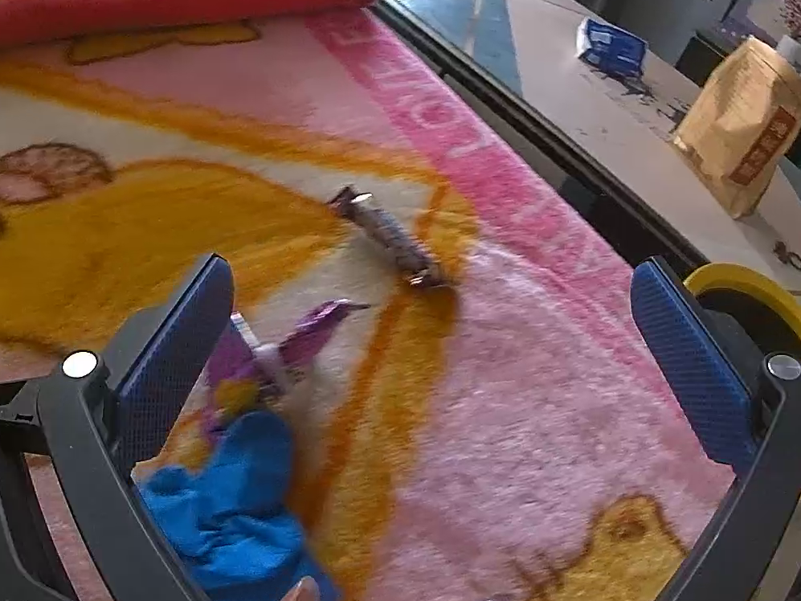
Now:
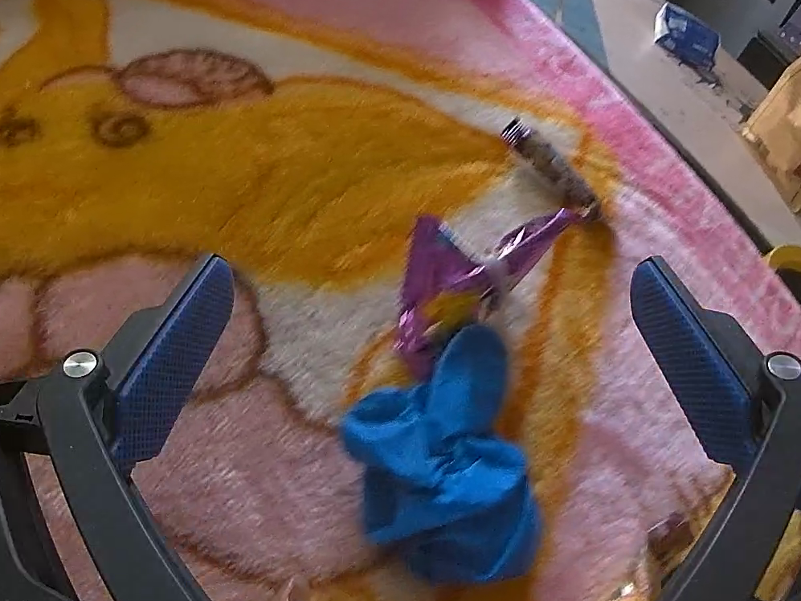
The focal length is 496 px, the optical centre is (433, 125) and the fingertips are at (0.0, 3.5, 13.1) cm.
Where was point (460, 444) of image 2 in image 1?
[232, 521]
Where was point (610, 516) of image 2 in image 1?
[428, 592]
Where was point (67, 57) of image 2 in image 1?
out of view
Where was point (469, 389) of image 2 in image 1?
[247, 470]
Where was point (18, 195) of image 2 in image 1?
out of view
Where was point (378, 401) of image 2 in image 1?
[166, 475]
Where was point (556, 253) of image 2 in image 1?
[380, 327]
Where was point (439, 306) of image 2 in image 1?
[225, 392]
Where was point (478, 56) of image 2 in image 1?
[327, 117]
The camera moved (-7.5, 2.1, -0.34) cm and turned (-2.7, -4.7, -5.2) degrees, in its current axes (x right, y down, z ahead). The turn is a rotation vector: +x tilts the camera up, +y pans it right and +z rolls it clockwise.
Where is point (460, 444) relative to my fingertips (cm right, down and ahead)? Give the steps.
In image 1: (232, 521)
Lens distortion: too large to triangulate
Depth by eye ≈ 12.6 cm
Right of the camera ≈ 0.8 cm
Down from the camera ≈ 9.6 cm
From the fingertips = (right, down, depth) - fingertips = (0.8, 9.6, 12.6) - (0.0, 3.5, 13.1) = (0.8, 6.1, -0.5) cm
Would the fingertips close on that exact spot? no
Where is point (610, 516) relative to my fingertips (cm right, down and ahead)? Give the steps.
In image 1: (428, 592)
Lens distortion: too large to triangulate
Depth by eye ≈ 13.6 cm
Right of the camera ≈ 6.8 cm
Down from the camera ≈ 15.0 cm
From the fingertips = (right, down, depth) - fingertips = (6.8, 15.0, 13.6) - (0.0, 3.5, 13.1) = (6.8, 11.5, 0.5) cm
Would the fingertips close on that exact spot? no
